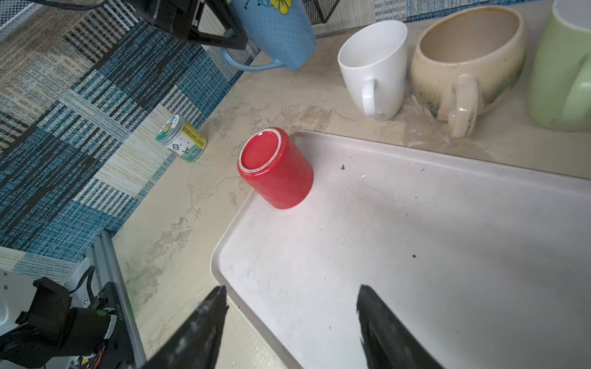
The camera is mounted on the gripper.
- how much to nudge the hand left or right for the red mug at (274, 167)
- Left: 2.5 cm.
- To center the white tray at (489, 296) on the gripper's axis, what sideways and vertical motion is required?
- Right: 16.7 cm, then down: 7.2 cm.
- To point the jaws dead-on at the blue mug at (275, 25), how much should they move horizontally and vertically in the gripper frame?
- Left: 2.1 cm, then up: 13.4 cm.
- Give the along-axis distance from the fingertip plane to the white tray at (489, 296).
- 5.6 cm.
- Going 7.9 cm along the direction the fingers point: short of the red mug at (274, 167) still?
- Yes.
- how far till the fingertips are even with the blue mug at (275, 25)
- 23.1 cm.
